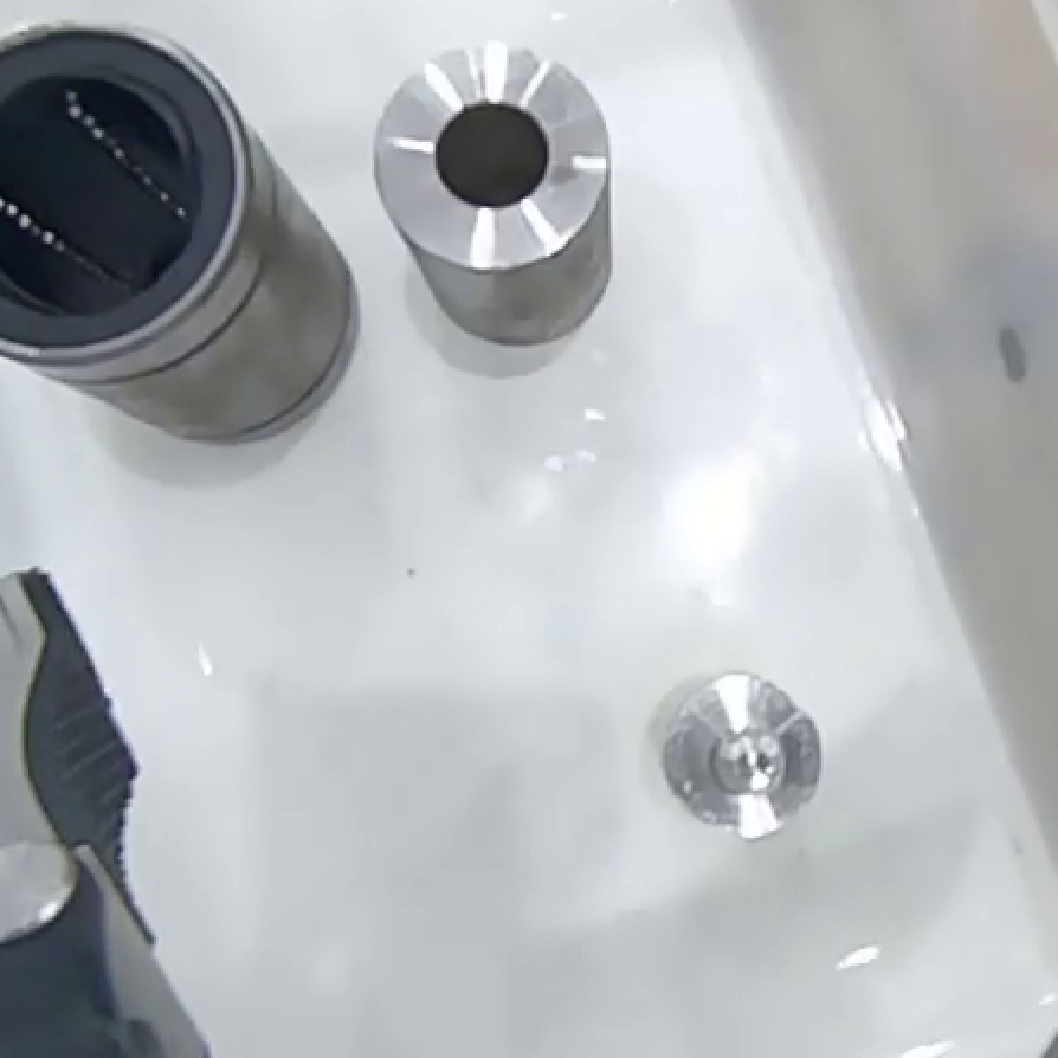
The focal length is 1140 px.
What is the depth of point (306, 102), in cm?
23.7
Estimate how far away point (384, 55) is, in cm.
23.9
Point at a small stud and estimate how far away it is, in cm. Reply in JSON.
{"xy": [746, 753], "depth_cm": 22.6}
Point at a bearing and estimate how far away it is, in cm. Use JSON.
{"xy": [121, 240], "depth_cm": 19.9}
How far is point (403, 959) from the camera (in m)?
0.220
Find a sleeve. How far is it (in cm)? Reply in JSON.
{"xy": [498, 216], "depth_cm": 18.4}
